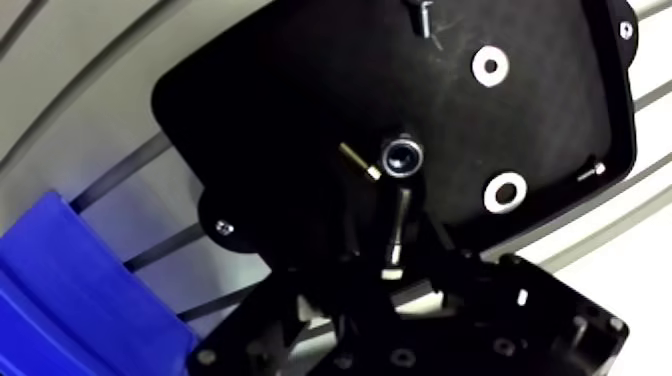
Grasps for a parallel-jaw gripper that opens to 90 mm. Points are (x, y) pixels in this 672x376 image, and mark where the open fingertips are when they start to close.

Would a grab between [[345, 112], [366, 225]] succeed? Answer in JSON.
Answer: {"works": false, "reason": "slips"}

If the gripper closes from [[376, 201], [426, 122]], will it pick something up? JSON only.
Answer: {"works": false, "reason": "slips"}

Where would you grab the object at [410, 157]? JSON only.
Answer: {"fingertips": [[349, 105], [416, 210]]}

